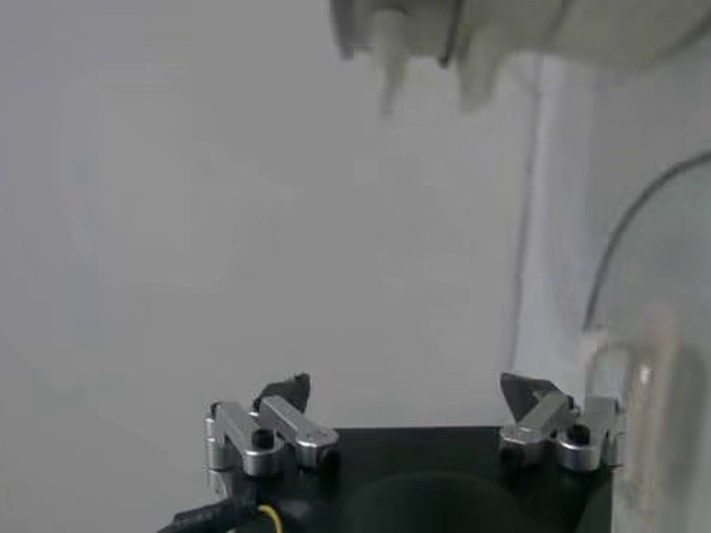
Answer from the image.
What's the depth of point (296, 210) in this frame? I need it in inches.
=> Around 25.0 inches.
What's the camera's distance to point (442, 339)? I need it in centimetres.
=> It's about 64.3 centimetres away.
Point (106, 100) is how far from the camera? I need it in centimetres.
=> It's 63.4 centimetres away.
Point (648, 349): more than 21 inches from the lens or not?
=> nope
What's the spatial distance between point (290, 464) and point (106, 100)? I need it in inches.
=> roughly 24.8 inches
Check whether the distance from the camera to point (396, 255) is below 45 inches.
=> yep
